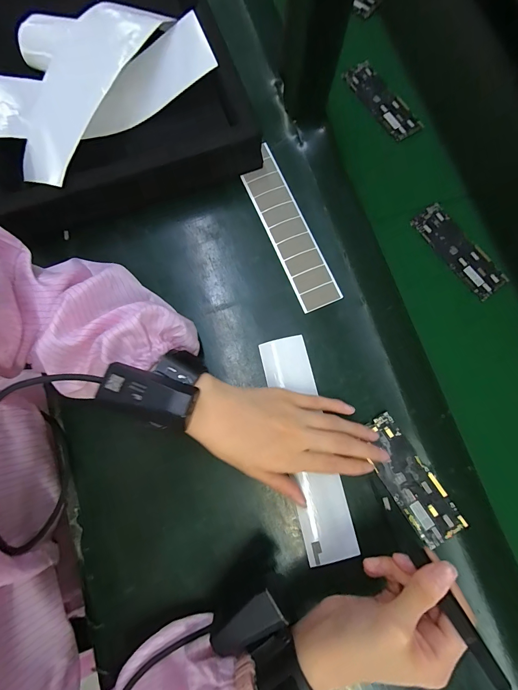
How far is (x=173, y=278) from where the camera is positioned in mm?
352

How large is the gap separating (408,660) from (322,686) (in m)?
0.064

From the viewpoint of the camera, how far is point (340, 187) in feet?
1.233

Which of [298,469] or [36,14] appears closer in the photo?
[298,469]

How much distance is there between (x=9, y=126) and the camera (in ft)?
1.146

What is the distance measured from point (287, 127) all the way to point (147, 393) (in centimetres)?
35.9

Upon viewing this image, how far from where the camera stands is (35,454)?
27.0 centimetres

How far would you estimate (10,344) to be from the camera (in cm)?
25.2

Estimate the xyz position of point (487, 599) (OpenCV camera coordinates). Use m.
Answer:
(0.208, 0.231, 0.286)

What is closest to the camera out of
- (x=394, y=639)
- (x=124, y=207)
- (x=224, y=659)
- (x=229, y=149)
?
(x=394, y=639)

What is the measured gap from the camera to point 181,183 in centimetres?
35.6

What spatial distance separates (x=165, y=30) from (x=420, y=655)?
641 millimetres

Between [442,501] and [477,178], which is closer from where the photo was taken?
[442,501]

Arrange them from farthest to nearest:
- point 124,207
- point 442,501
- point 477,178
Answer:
1. point 477,178
2. point 124,207
3. point 442,501

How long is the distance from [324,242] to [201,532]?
328 mm

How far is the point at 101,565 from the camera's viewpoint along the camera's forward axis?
0.294 meters

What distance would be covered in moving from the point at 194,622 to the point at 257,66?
0.648 meters

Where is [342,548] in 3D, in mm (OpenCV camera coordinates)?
(79, 194, 299)

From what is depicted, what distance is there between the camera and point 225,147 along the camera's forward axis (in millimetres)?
330

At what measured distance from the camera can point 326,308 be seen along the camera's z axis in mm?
344

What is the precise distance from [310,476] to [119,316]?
0.771 feet

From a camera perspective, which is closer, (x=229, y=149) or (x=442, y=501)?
(x=442, y=501)

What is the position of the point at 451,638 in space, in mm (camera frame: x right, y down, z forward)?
(134, 204, 219)
